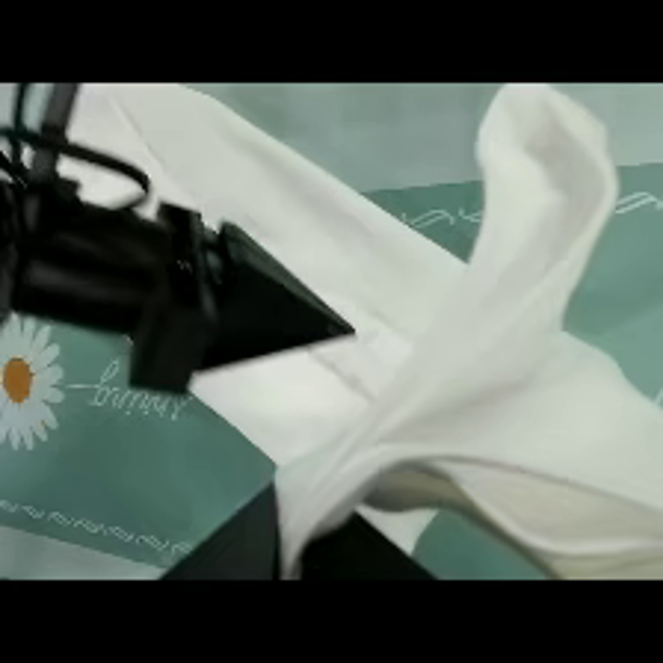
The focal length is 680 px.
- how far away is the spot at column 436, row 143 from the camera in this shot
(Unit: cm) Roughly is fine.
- 40 cm, roughly.
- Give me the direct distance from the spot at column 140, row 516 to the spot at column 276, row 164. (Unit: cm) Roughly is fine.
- Roughly 29 cm in a straight line.
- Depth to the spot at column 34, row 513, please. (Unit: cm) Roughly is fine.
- The depth is 60 cm.
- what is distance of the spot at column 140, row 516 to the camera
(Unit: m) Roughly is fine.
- Roughly 0.53 m.
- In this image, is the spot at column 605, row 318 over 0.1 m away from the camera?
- yes
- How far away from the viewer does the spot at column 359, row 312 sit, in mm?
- Around 416 mm.
